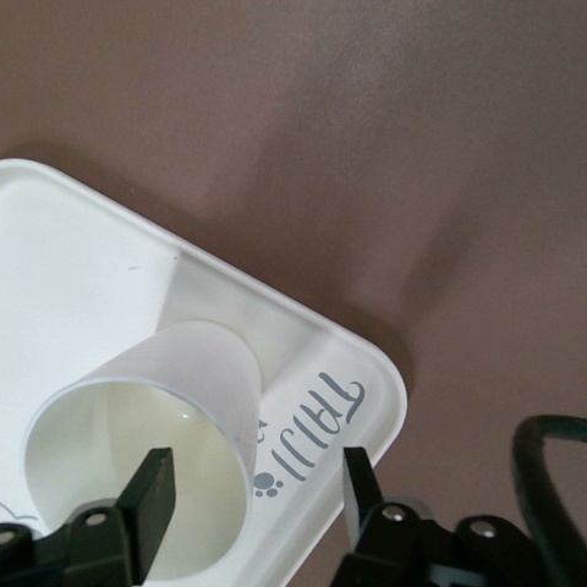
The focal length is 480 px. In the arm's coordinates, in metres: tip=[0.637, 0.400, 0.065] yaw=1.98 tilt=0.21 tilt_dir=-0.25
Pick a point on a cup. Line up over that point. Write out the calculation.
Cup: pixel (182, 390)
Where the gripper would land: (256, 467)
Offset right in the image ~ -0.020 m
Offset up in the image ~ 0.035 m
Image right, in the arm's axes = (cos(yaw), sin(yaw)) = (cos(1.98), sin(1.98)) = (-0.398, 0.917)
Image up, in the arm's axes = (-sin(yaw), cos(yaw)) = (-0.917, -0.398)
Move = offset right * image right + offset up * image up = -0.020 * (-0.398, 0.917) + 0.035 * (-0.917, -0.398) = (-0.024, -0.032) m
New position = tip + move = (0.637, 0.400) + (-0.024, -0.032) = (0.613, 0.368) m
Distance to move = sqrt((-0.024)**2 + (-0.032)**2) = 0.040 m
Lined up before moving (within 0.02 m)? 0.040 >= 0.02, so no
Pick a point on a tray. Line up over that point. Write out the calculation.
Tray: pixel (55, 278)
Where the gripper would land: (256, 467)
Offset right in the image ~ -0.106 m
Offset up in the image ~ 0.049 m
Image right, in the arm's axes = (cos(yaw), sin(yaw)) = (cos(1.98), sin(1.98)) = (-0.398, 0.917)
Image up, in the arm's axes = (-sin(yaw), cos(yaw)) = (-0.917, -0.398)
Move = offset right * image right + offset up * image up = -0.106 * (-0.398, 0.917) + 0.049 * (-0.917, -0.398) = (-0.003, -0.117) m
New position = tip + move = (0.637, 0.400) + (-0.003, -0.117) = (0.634, 0.283) m
Distance to move = sqrt((-0.003)**2 + (-0.117)**2) = 0.117 m
Lined up before moving (within 0.02 m)? 0.117 >= 0.02, so no
